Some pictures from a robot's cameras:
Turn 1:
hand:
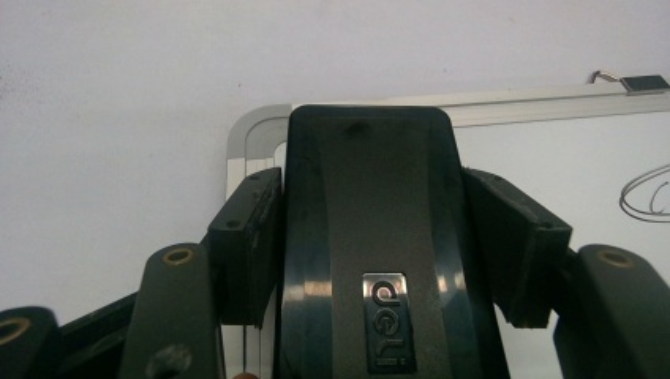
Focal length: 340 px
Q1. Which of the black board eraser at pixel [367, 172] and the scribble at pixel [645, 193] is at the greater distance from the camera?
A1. The scribble

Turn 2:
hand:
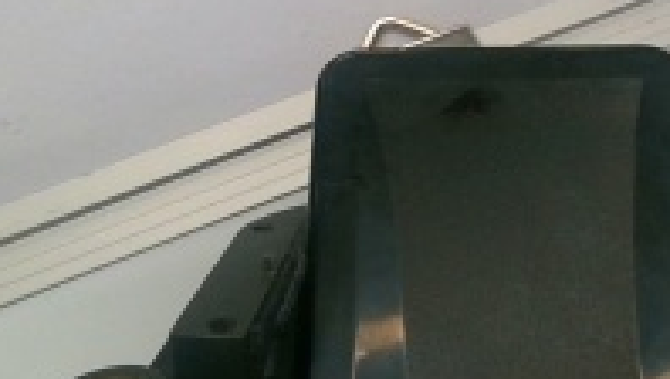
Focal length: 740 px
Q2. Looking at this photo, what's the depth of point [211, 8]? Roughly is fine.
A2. Approximately 16 centimeters

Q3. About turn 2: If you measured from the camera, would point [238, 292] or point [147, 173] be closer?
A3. Point [238, 292]

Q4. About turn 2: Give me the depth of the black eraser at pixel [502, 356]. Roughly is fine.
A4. Approximately 8 centimeters

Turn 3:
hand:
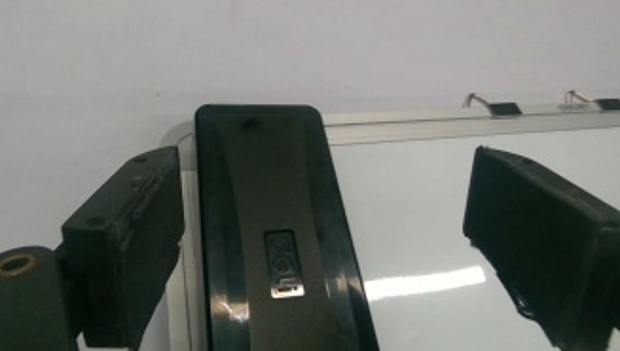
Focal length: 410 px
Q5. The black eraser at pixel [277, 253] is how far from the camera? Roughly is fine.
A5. Approximately 13 centimeters

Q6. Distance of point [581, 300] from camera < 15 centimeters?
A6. Yes

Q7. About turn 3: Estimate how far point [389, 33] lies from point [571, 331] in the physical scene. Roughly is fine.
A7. Approximately 22 centimeters

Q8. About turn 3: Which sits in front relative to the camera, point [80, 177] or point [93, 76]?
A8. Point [80, 177]

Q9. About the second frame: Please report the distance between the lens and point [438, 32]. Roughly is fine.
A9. Approximately 15 centimeters

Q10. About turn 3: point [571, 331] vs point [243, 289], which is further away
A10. Point [243, 289]

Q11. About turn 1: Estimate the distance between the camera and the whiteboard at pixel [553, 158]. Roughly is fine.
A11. Approximately 13 centimeters

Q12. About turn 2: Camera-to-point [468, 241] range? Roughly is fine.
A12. Approximately 8 centimeters

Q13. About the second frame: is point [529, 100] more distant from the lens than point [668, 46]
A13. No

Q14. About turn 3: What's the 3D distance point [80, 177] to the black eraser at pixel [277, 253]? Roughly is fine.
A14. Approximately 10 centimeters

